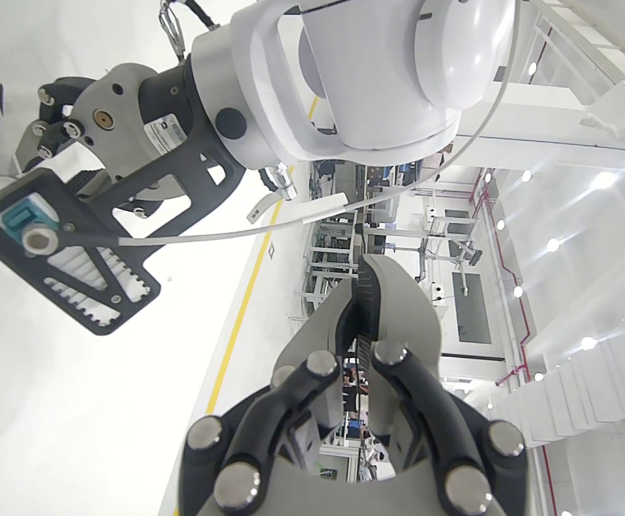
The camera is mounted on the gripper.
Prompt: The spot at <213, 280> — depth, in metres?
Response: About 0.542 metres.

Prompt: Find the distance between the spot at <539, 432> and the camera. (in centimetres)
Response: I'd estimate 423.8 centimetres.

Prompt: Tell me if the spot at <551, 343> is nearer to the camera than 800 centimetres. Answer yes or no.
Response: Yes

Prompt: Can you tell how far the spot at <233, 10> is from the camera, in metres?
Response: Roughly 0.528 metres from the viewpoint.

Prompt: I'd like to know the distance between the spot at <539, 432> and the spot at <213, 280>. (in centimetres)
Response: My estimate is 588.0 centimetres.

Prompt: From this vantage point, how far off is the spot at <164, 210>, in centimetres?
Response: 40.6 centimetres.

